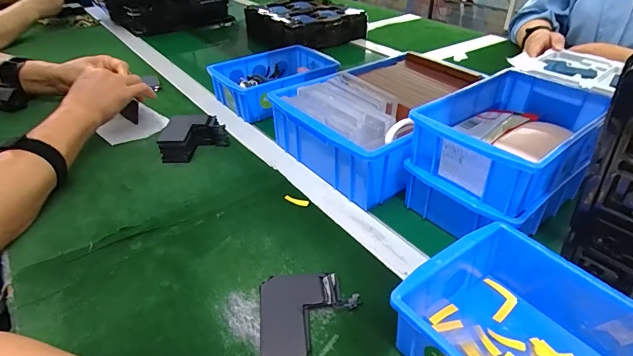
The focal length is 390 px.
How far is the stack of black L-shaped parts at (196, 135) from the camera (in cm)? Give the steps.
Opposite edges: (156, 141), (230, 141)
Physical size ≈ 10.6 cm
Size in pixels = 230 − 156 = 74 px
Depth = focal length × physical size / size in pixels = 390 × 10.6 / 74 = 55.9 cm
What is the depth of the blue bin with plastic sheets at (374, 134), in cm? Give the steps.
Opposite edges: (465, 68), (363, 210)
Physical size ≈ 24.4 cm
Size in pixels = √((465 − 363)² + (210 − 68)²) = 175 px
Depth = focal length × physical size / size in pixels = 390 × 24.4 / 175 = 54.4 cm
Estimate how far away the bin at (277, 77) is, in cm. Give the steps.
Opposite edges: (215, 96), (339, 66)
Physical size ≈ 23.1 cm
Size in pixels = √((339 − 215)² + (96 − 66)²) = 128 px
Depth = focal length × physical size / size in pixels = 390 × 23.1 / 128 = 70.4 cm
